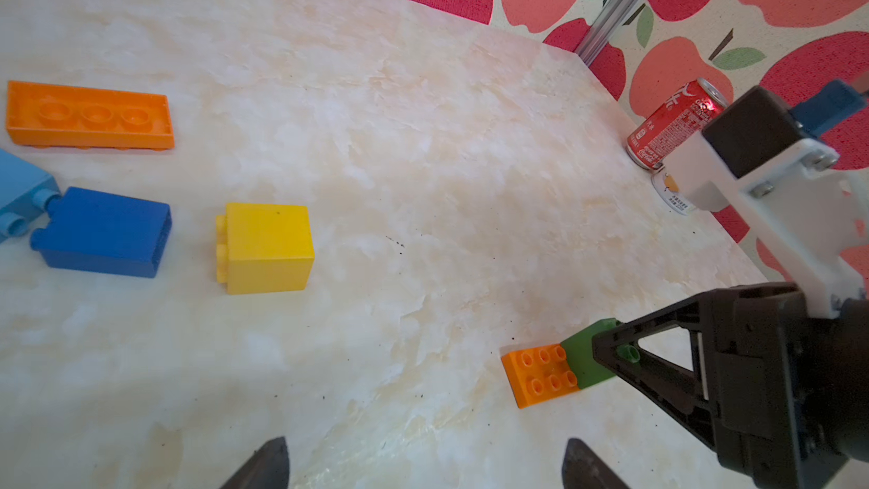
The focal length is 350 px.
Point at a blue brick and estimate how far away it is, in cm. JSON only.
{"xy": [106, 231], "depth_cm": 15.6}
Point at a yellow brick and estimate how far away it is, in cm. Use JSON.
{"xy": [263, 234], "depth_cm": 17.1}
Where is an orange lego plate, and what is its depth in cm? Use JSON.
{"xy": [54, 114], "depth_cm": 17.8}
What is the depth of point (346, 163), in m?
0.267
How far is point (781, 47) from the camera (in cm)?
53.8
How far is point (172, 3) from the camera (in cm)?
27.4
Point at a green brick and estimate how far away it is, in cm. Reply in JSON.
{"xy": [590, 371], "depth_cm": 22.3}
